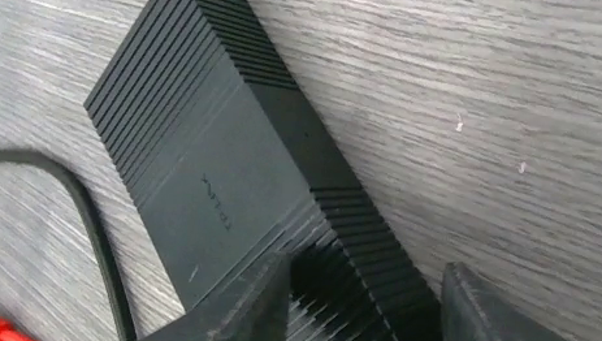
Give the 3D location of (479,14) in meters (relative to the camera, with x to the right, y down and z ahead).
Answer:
(0.047, -0.041, 0.145)

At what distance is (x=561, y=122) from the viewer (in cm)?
13.0

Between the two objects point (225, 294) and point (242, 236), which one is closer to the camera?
point (225, 294)

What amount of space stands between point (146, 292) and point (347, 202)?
0.395ft

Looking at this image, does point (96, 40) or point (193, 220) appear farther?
point (96, 40)

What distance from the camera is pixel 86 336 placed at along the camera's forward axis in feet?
0.876

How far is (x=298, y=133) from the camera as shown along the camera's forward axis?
0.162 metres

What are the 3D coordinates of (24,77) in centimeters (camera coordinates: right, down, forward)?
(-13.7, -4.6, 30.5)

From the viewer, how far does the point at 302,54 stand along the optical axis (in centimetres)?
18.4

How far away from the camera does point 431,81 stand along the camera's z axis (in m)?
0.154

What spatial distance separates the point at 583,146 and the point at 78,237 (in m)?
0.225

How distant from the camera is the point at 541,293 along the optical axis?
0.132 m

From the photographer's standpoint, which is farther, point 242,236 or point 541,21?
point 242,236

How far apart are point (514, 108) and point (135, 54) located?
12.4cm

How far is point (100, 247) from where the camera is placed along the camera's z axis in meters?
0.254

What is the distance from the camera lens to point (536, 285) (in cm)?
13.3

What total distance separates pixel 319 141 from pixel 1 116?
225 millimetres

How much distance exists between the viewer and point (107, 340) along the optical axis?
0.257 m

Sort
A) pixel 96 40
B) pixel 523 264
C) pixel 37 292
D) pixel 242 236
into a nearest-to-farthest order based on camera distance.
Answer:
pixel 523 264, pixel 242 236, pixel 96 40, pixel 37 292

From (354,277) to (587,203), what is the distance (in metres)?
0.059

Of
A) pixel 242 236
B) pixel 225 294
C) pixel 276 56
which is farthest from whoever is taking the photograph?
pixel 276 56

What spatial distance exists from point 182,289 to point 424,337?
0.264 feet

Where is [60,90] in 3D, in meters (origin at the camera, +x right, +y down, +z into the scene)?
(-0.111, -0.037, 0.283)
